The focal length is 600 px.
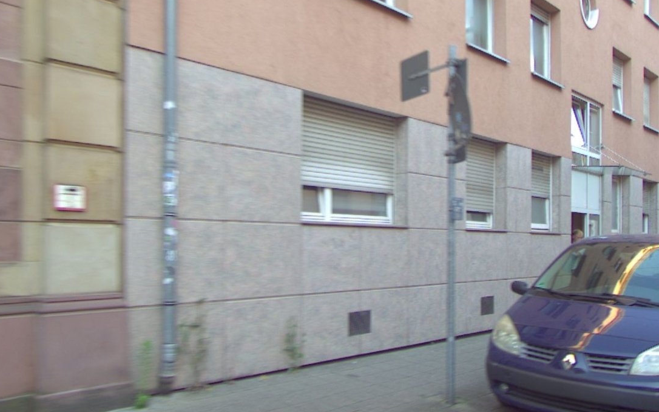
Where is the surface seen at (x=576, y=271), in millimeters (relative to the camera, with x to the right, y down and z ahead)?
(2314, 605, 5793)

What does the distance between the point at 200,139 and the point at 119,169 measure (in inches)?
35.9

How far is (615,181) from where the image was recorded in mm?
14132

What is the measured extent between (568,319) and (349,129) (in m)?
3.66

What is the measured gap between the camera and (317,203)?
23.9 ft

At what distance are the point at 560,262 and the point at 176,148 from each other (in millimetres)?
3909

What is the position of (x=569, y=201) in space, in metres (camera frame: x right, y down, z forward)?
(4.66, -0.06, 12.07)

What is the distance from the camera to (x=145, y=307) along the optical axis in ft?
17.1

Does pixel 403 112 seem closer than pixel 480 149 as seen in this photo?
Yes

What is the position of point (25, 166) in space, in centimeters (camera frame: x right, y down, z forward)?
(-238, -30, 461)

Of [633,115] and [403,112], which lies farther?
[633,115]

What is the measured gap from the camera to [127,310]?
4967 millimetres

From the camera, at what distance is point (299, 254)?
662 centimetres

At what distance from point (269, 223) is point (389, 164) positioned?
98.8 inches

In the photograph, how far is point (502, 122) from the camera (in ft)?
33.2

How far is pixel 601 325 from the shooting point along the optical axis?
4718mm

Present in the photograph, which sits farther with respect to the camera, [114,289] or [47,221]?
[114,289]

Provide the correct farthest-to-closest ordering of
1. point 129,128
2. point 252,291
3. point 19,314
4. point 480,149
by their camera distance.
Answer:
point 480,149, point 252,291, point 129,128, point 19,314

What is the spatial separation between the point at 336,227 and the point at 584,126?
8.31 m

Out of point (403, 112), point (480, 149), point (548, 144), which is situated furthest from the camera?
point (548, 144)

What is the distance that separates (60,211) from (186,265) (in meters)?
1.29

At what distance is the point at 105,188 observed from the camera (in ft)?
16.2

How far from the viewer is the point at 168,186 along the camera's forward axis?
5.35 metres
